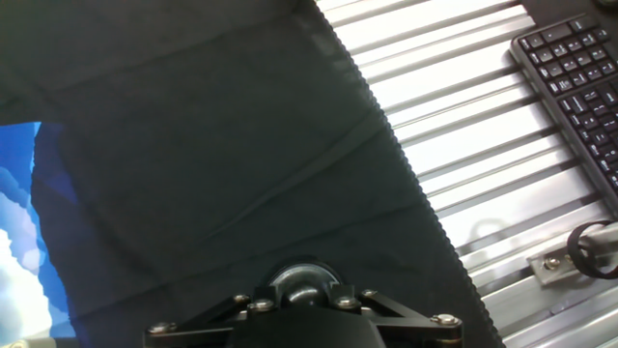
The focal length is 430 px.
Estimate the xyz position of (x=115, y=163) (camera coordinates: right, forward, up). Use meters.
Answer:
(-0.189, 0.421, 0.006)

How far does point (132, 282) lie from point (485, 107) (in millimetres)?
392

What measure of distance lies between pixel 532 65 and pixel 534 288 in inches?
9.12

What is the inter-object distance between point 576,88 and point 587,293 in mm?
209

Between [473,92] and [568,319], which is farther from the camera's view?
[473,92]

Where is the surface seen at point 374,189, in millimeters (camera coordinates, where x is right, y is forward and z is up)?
(62, 431, -20)

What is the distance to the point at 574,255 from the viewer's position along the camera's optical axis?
0.387 m

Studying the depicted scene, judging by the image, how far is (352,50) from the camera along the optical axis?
0.483 metres

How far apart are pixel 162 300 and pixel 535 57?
0.447 meters

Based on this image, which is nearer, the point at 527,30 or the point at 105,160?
the point at 105,160

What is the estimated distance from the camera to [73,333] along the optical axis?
0.369 metres

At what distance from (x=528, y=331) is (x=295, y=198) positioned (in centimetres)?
24.4

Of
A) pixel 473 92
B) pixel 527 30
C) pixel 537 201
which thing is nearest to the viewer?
pixel 537 201

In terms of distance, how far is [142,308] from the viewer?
0.380 metres

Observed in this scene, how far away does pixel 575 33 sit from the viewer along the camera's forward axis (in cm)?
48.5

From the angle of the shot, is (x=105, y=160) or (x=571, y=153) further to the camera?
(x=571, y=153)

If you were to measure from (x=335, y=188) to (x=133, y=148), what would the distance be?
201mm

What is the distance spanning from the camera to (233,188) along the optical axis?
42.1 cm

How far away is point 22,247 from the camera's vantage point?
1.277 ft

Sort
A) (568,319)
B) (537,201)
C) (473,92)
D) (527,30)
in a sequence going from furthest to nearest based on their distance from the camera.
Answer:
(527,30) → (473,92) → (537,201) → (568,319)

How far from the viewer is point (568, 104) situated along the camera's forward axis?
454 millimetres

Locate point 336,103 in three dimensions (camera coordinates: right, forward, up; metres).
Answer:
(0.026, 0.459, 0.069)

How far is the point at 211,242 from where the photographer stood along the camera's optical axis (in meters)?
0.403
